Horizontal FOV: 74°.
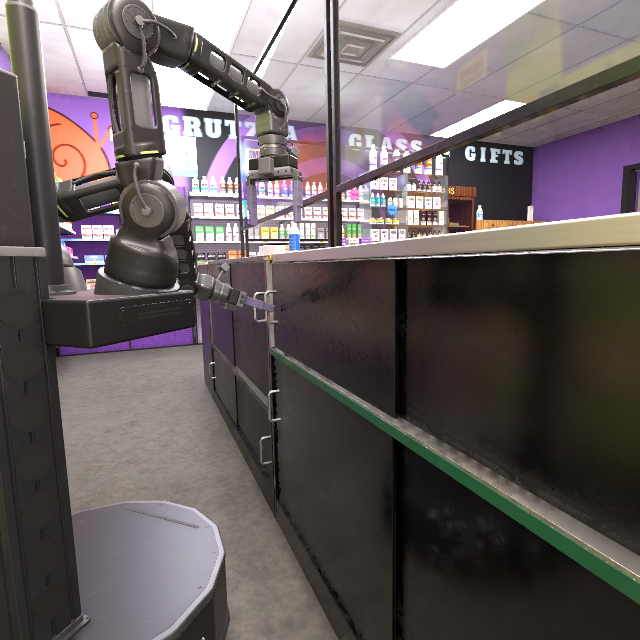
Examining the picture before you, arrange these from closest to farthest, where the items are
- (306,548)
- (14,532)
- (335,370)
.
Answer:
(14,532) < (335,370) < (306,548)

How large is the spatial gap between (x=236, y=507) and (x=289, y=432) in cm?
52.3

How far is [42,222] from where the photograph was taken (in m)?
0.815

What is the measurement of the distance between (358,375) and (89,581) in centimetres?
74.5

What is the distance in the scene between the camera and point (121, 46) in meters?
0.730

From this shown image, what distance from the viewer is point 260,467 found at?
70.05 inches

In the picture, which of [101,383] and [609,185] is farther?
[609,185]

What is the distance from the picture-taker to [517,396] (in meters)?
0.511

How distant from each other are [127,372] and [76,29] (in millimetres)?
2740

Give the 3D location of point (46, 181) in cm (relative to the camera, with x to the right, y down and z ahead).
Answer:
(-52.5, -26.6, 81.4)

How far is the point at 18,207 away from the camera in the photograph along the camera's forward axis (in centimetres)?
70.0

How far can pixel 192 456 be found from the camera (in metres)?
2.101

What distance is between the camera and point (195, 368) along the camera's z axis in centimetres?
393.5

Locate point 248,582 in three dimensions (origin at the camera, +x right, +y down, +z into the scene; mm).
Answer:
(-212, 777, 1255)

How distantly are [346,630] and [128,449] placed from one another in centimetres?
159.7

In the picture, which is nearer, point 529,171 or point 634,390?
point 634,390

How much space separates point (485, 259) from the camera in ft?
1.784

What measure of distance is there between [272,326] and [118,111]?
31.54 inches

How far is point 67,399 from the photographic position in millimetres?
3075

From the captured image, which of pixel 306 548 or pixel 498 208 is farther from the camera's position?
pixel 498 208

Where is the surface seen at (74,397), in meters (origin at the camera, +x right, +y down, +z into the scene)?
(-1.805, 0.570, 3.119)

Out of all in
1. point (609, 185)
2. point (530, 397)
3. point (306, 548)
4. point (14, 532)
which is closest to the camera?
point (530, 397)

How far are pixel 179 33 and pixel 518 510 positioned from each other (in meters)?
0.958
